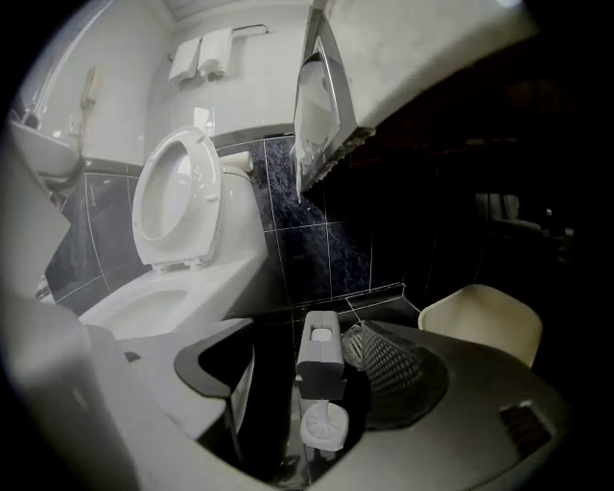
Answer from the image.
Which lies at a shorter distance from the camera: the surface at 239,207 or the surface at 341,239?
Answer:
the surface at 239,207
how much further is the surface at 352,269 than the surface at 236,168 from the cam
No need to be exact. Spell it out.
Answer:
eleven inches
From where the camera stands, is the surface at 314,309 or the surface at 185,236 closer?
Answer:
the surface at 185,236
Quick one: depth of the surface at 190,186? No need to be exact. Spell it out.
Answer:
eleven inches
